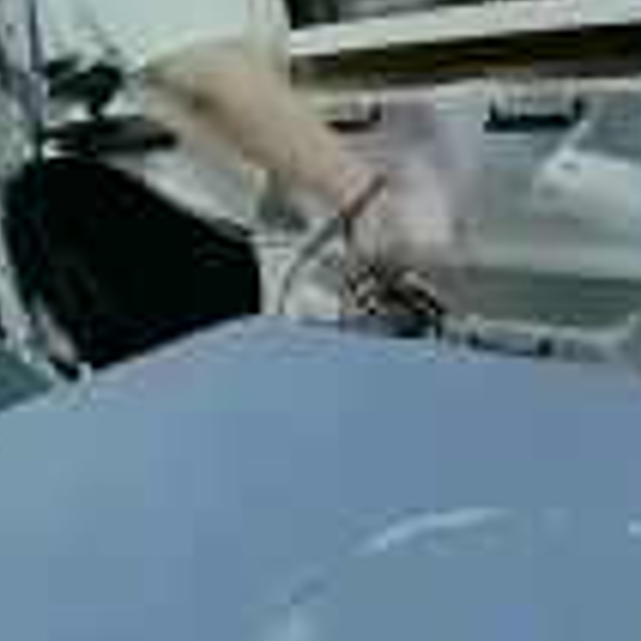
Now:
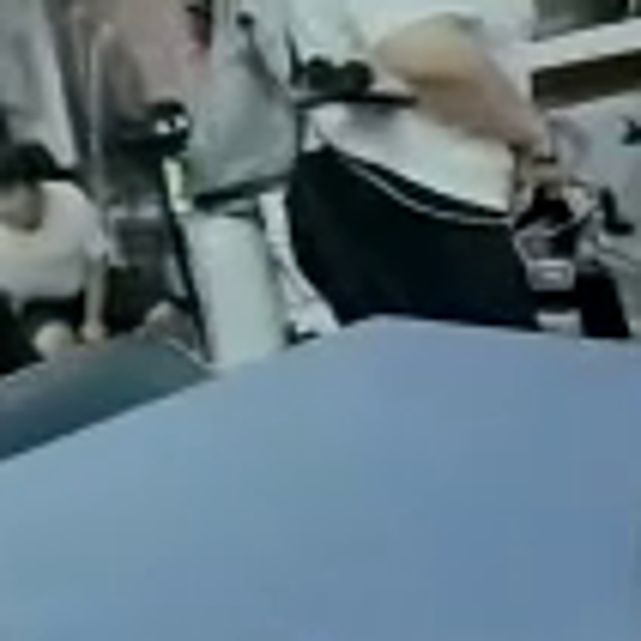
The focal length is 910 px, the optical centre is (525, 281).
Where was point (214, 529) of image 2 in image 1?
[110, 617]
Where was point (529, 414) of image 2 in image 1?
[497, 456]
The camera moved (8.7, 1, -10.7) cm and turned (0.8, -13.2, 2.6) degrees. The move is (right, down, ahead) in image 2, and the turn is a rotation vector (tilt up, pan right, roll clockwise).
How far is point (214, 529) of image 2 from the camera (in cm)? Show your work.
In image 1: (110, 617)
Lens distortion: too large to triangulate
Depth ≈ 45.4 cm
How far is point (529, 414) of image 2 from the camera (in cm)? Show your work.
In image 1: (497, 456)
Lens distortion: small
With the camera's turn undone = (497, 456) rotated by (-0.8, 13.2, -2.6) degrees = (718, 469)
Shift in x = 718 - 529 = 189 px
Pixels from centre = 718 - 525 = 193 px
Depth = (focal length × move right - pixels from centre × move ahead) / shift = (910 × 8.7 - 193 × (-10.7)) / 189 = (7917 - (-2065.1)) / 189 = 9982.1 / 189 = 52.8 cm
